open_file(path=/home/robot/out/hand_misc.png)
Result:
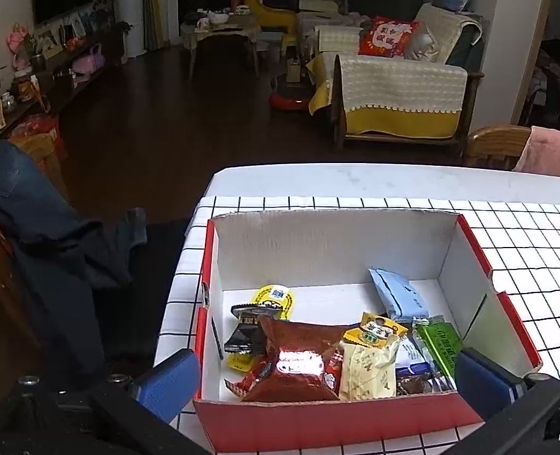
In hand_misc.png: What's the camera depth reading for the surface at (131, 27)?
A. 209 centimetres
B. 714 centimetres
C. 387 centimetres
C
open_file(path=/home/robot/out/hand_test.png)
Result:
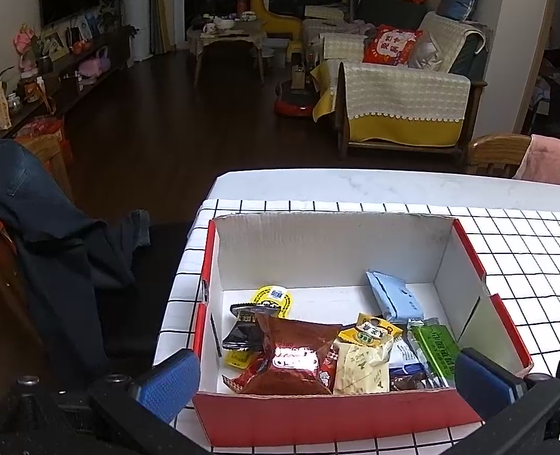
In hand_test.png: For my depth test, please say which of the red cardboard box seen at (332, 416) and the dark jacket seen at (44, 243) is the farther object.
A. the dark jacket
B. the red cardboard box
A
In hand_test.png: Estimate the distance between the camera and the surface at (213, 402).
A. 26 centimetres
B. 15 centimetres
A
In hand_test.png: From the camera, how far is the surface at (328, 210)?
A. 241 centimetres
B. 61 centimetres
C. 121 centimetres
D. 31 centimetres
B
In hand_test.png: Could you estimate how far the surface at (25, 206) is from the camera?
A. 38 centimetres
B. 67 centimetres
B
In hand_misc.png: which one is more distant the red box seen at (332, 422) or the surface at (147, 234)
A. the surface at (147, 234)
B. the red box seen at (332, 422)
A
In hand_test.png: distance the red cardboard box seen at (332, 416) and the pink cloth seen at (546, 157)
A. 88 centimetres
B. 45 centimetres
A
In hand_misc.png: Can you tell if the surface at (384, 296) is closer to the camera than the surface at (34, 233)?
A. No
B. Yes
B
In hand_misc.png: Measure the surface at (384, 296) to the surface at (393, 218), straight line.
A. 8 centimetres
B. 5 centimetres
A
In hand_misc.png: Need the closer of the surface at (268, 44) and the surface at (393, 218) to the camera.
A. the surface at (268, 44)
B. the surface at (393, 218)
B
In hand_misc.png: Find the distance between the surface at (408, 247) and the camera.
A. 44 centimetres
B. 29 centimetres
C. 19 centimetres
A
